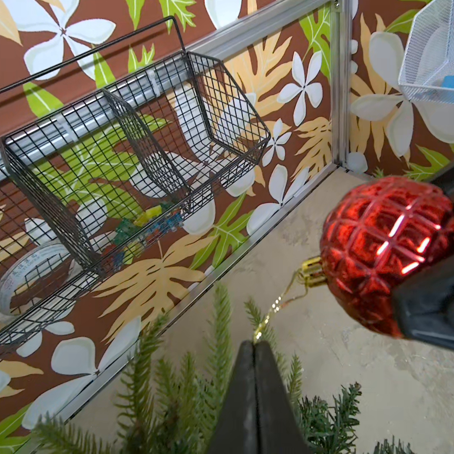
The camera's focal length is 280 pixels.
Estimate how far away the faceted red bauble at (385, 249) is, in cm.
9.3
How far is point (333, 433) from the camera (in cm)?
21.4
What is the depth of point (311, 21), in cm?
54.6
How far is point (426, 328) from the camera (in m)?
0.08
